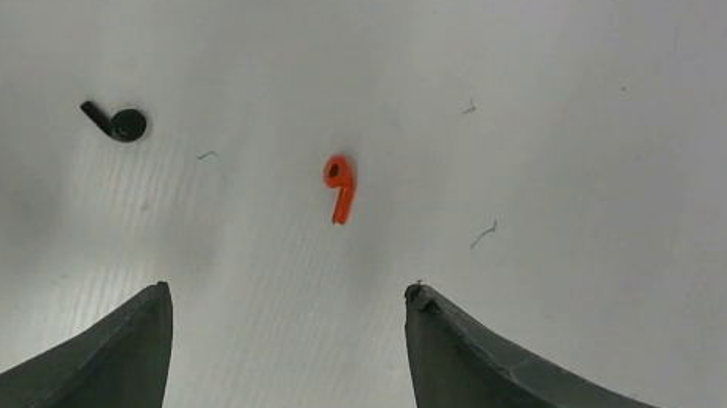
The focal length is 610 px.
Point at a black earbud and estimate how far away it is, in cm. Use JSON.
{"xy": [128, 125], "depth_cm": 28.2}
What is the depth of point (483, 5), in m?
0.28
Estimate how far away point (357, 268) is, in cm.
28.9
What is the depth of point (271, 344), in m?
0.29
